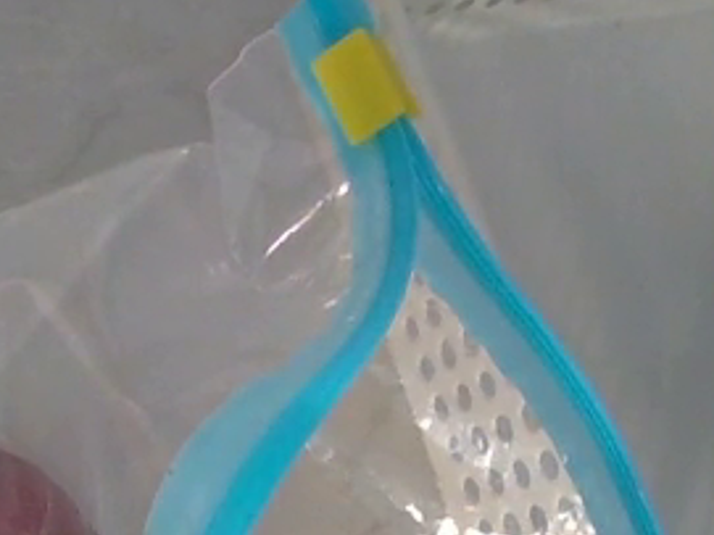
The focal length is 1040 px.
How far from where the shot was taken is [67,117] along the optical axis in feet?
1.194

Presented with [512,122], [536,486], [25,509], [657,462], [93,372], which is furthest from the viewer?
[512,122]

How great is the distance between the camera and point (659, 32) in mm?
506

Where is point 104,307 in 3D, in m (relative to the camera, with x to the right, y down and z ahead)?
(-0.082, 0.012, 0.334)

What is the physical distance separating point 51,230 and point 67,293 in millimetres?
26

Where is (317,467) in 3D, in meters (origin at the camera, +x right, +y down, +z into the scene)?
(-0.013, 0.069, 0.356)

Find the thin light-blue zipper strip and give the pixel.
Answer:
[396, 267]

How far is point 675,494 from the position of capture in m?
0.417

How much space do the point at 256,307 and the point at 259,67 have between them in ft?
0.336

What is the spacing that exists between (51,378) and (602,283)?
232 mm

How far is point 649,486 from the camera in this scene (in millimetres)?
410

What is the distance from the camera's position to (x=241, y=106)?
0.389m

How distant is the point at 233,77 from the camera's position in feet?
1.306

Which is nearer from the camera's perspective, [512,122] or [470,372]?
[470,372]

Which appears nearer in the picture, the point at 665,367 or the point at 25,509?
the point at 25,509

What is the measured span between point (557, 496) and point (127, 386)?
0.140 meters

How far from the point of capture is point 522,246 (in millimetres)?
430

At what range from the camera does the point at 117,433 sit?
30.8 centimetres
